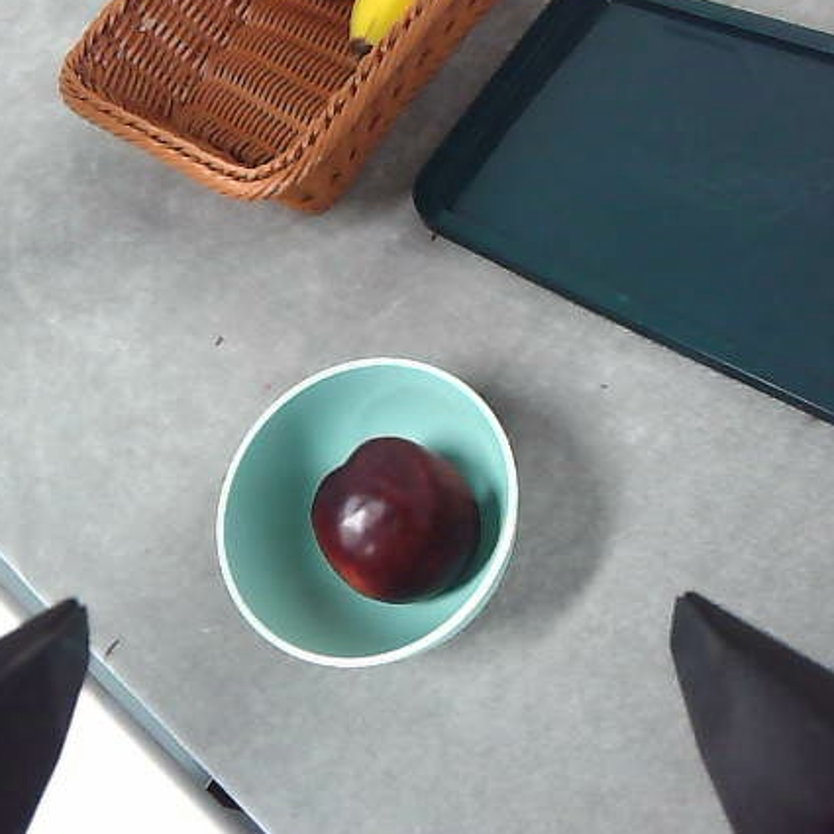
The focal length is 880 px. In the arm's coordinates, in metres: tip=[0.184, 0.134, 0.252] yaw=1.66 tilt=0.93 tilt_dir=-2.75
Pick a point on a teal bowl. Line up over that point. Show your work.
Teal bowl: pixel (261, 558)
Spot straight below the gripper: (621, 789)
Offset right in the image ≈ -0.131 m
Offset up in the image ≈ 0.089 m
Image right, in the arm's axes = (cos(yaw), sin(yaw)) = (cos(1.66), sin(1.66)) = (-0.089, 0.996)
Image up, in the arm's axes = (-sin(yaw), cos(yaw)) = (-0.996, -0.089)
Move = offset right · image right + offset up · image up = -0.131 · (-0.089, 0.996) + 0.089 · (-0.996, -0.089) = (-0.077, -0.138) m
Goal = tip + move = (0.184, 0.134) + (-0.077, -0.138) = (0.107, -0.004) m
Distance to move = √((-0.077)² + (-0.138)²) = 0.158 m
Lined up before moving (within 0.02 m)? 0.158 ≥ 0.02, so no
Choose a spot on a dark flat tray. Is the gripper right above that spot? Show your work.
Dark flat tray: pixel (740, 179)
Spot straight below the gripper: (621, 789)
Offset right in the image ≈ 0.083 m
Offset up in the image ≈ 0.242 m
Image right, in the arm's axes = (cos(yaw), sin(yaw)) = (cos(1.66), sin(1.66)) = (-0.089, 0.996)
Image up, in the arm's axes = (-sin(yaw), cos(yaw)) = (-0.996, -0.089)
Move = offset right · image right + offset up · image up = 0.083 · (-0.089, 0.996) + 0.242 · (-0.996, -0.089) = (-0.248, 0.061) m
Goal = tip + move = (0.184, 0.134) + (-0.248, 0.061) = (-0.064, 0.195) m
Distance to move = √((-0.248)² + 0.061²) = 0.255 m
Lined up (within 0.02 m)? 0.255 ≥ 0.02, so no
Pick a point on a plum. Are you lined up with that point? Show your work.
Plum: pixel (397, 521)
Spot straight below the gripper: (621, 789)
Offset right in the image ≈ -0.060 m
Offset up in the image ≈ 0.085 m
Image right, in the arm's axes = (cos(yaw), sin(yaw)) = (cos(1.66), sin(1.66)) = (-0.089, 0.996)
Image up, in the arm's axes = (-sin(yaw), cos(yaw)) = (-0.996, -0.089)
Move = offset right · image right + offset up · image up = -0.060 · (-0.089, 0.996) + 0.085 · (-0.996, -0.089) = (-0.079, -0.067) m
Goal = tip + move = (0.184, 0.134) + (-0.079, -0.067) = (0.105, 0.067) m
Distance to move = √((-0.079)² + (-0.067)²) = 0.104 m
Lined up (within 0.02 m)? 0.104 ≥ 0.02, so no
